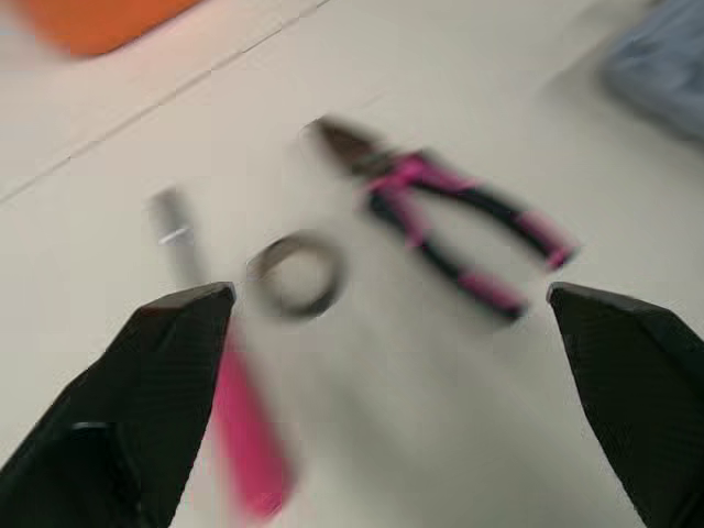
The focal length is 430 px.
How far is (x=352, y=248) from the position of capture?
0.733 ft

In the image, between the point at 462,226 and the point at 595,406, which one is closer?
the point at 595,406

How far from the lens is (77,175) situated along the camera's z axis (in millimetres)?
275

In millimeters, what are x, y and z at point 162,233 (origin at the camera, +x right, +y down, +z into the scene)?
(-107, -17, 241)

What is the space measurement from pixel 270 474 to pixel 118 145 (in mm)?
235

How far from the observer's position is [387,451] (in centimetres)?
17.3

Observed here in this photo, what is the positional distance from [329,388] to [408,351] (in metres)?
0.039

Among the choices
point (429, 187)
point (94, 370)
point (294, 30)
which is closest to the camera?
point (94, 370)

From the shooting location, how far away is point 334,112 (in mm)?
275

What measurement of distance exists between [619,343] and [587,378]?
0.57 inches

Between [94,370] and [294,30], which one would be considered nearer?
[94,370]

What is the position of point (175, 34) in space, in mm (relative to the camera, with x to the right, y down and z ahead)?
(-140, -180, 335)

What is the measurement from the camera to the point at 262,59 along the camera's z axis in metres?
0.312

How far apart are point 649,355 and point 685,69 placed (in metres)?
0.261

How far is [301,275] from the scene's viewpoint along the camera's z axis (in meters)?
0.217

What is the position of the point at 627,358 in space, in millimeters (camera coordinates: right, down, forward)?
(47, 16, 73)

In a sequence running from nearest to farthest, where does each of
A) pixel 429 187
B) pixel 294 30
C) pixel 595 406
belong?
pixel 595 406
pixel 429 187
pixel 294 30

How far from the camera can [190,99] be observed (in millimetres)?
300

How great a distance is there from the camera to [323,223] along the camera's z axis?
0.233m

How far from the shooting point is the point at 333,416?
0.184 m

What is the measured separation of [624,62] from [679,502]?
10.45 inches

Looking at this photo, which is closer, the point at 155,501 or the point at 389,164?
the point at 155,501

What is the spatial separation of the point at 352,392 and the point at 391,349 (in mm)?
25
